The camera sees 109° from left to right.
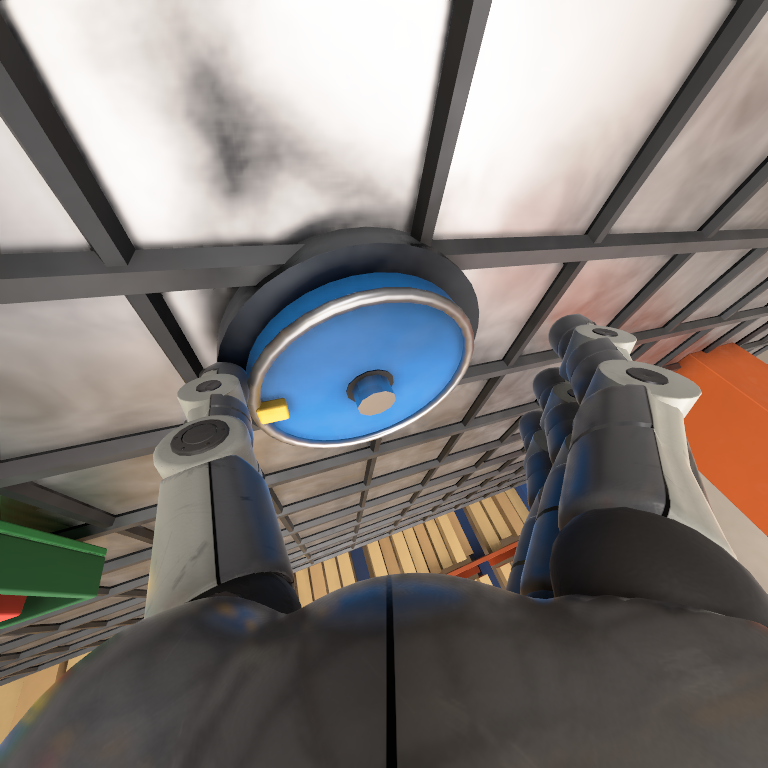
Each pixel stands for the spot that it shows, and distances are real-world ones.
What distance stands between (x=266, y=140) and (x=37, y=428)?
21.8 cm

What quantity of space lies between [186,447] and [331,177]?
0.409 ft

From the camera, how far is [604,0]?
0.108 meters

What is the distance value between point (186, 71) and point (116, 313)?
106 mm

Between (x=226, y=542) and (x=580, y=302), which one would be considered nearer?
(x=226, y=542)

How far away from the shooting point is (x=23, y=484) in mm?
195

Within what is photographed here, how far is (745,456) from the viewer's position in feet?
1.636

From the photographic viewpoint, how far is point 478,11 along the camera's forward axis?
0.303 ft

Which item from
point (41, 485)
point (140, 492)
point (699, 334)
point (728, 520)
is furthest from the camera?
point (728, 520)

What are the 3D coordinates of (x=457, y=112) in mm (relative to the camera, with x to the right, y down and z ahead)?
(30, -110, 112)

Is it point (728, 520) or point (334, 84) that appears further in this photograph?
point (728, 520)

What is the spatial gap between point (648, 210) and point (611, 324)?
0.146 meters

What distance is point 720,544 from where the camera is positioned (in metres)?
0.041

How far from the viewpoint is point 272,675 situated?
0.085 feet

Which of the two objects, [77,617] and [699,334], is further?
[77,617]

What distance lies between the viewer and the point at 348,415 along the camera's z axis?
0.720ft

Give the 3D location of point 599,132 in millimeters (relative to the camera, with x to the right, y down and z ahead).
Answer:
(116, -135, 148)

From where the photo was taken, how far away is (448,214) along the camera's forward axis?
0.154m

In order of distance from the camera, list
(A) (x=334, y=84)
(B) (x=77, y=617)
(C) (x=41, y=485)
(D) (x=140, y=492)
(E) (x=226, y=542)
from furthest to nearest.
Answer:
(B) (x=77, y=617)
(D) (x=140, y=492)
(C) (x=41, y=485)
(A) (x=334, y=84)
(E) (x=226, y=542)

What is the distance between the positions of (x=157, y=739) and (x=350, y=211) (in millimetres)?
162

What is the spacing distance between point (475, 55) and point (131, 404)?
253 mm

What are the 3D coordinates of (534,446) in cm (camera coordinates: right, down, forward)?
(8.0, 3.3, 14.6)

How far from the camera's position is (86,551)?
254mm
